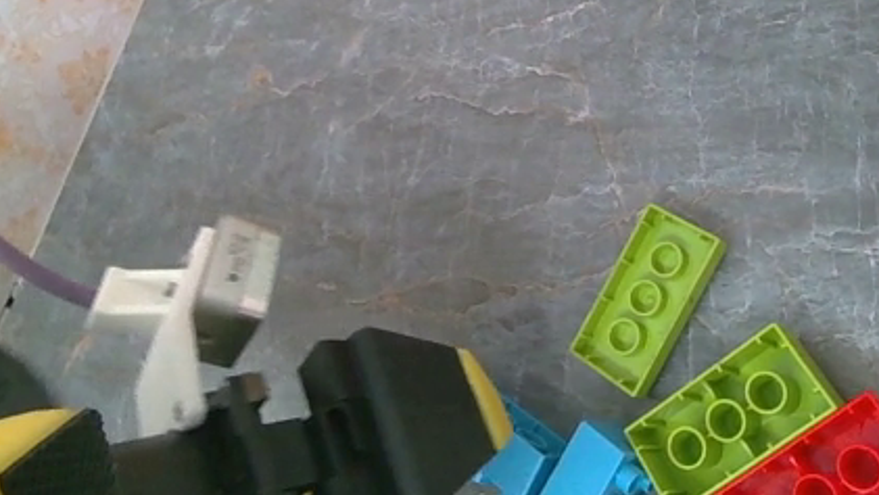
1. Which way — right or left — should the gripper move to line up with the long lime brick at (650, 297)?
right
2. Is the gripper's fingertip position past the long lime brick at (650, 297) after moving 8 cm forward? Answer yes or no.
No
